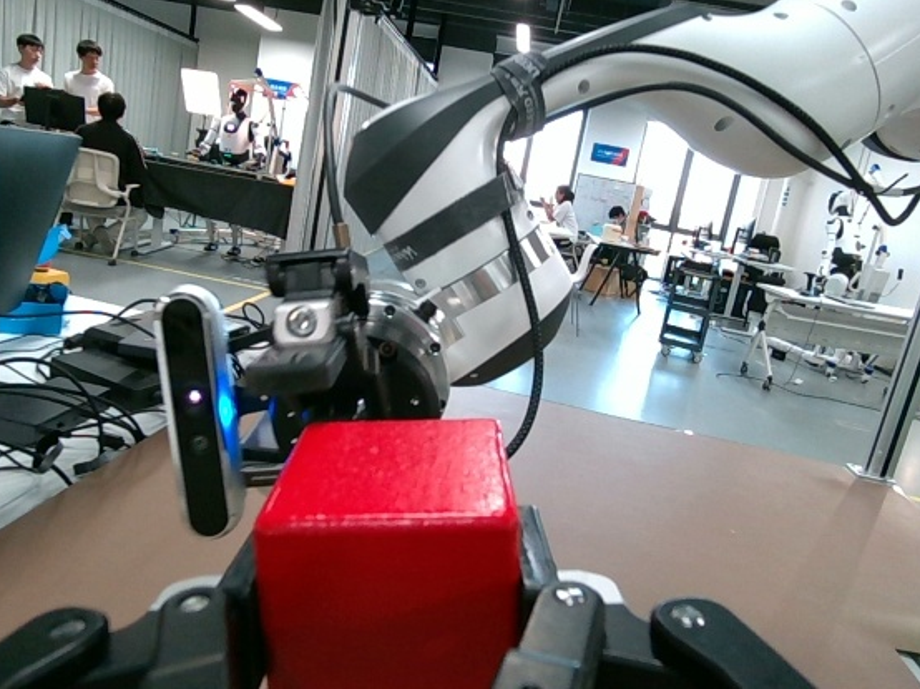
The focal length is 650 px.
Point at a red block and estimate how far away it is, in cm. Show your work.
Pixel: (387, 535)
Endpoints: (256, 554), (517, 554)
Size in the image = 517 - 256 = 261 px
Actual size ≈ 4.8 cm
Distance = focal length * actual size / size in the image = 650 * 4.8 / 261 = 12.0 cm
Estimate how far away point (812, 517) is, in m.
0.983
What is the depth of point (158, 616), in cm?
11.2
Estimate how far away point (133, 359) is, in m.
1.029
